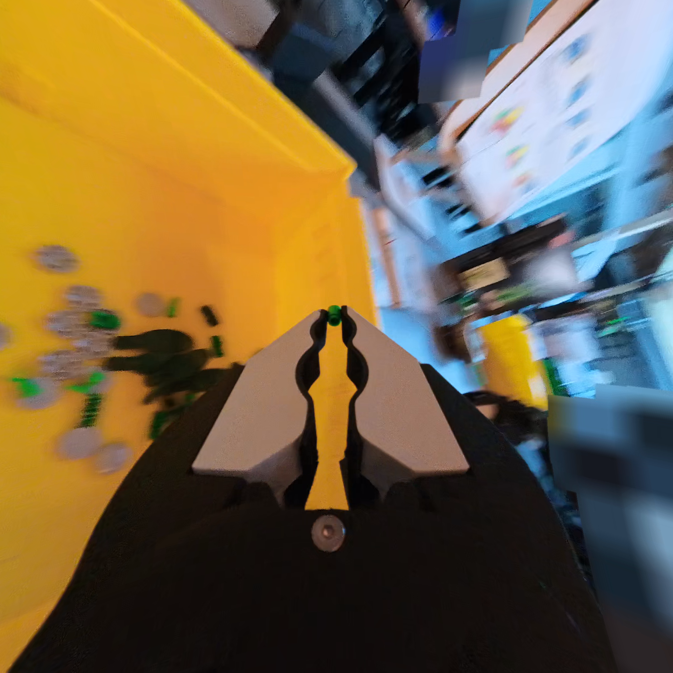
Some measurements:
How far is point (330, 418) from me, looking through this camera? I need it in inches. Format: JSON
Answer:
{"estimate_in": 8.7}
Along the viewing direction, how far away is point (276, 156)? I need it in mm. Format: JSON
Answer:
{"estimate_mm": 221}
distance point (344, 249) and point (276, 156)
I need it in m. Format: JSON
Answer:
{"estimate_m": 0.087}
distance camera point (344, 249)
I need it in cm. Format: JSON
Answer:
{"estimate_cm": 23.5}
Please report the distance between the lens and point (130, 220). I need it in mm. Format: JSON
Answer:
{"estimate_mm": 191}
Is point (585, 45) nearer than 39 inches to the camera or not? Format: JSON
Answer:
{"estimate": true}
